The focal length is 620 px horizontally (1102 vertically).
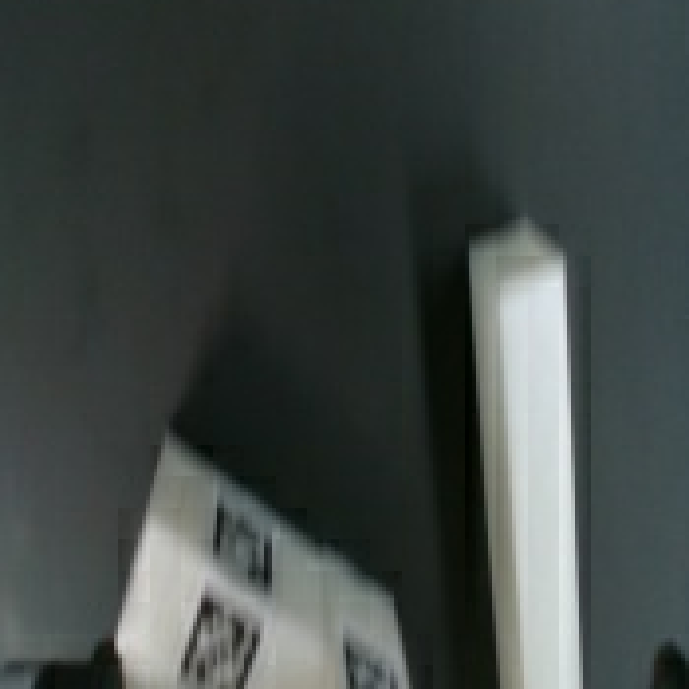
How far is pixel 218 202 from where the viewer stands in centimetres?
20.1

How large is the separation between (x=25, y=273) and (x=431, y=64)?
0.134m

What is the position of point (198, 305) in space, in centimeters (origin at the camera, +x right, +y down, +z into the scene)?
(-4.8, -0.7, 20.6)

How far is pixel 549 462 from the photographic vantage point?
196 mm

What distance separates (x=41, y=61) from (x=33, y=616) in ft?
0.349

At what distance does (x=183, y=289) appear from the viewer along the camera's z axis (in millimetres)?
205

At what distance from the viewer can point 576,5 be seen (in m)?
0.205

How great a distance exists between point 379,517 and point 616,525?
0.093 m

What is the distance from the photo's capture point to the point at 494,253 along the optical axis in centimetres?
20.9

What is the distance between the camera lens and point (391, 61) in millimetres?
201

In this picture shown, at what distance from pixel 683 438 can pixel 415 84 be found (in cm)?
13.0

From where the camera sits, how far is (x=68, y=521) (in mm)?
213

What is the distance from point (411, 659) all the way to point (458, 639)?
19 millimetres

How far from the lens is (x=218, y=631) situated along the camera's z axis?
0.608 ft

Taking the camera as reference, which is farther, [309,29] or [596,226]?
[596,226]

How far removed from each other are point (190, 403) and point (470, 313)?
9.8 cm

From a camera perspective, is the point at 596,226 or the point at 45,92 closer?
the point at 45,92

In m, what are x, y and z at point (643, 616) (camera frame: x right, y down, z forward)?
(0.120, 0.061, 0.249)

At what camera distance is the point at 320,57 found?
0.649 feet

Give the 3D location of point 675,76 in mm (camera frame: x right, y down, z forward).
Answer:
(112, -51, 214)

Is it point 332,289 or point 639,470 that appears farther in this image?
point 639,470
